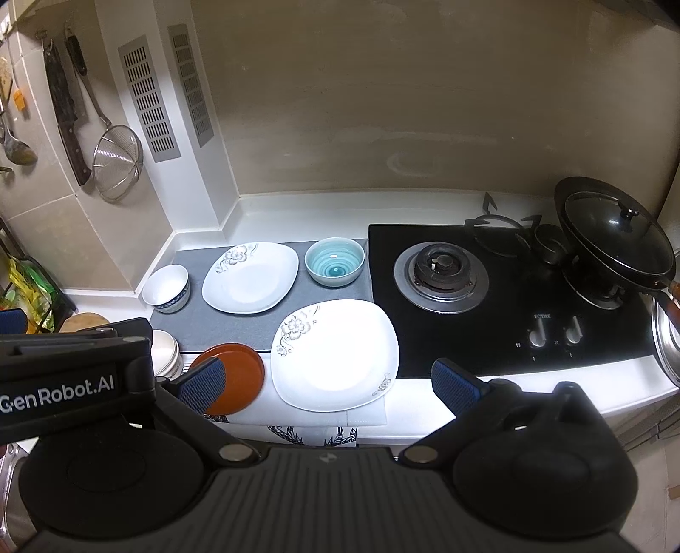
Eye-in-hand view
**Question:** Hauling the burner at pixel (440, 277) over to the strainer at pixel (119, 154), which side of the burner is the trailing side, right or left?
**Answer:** right

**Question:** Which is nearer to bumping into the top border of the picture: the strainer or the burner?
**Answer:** the strainer

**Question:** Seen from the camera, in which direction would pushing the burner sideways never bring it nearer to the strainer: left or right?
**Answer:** right

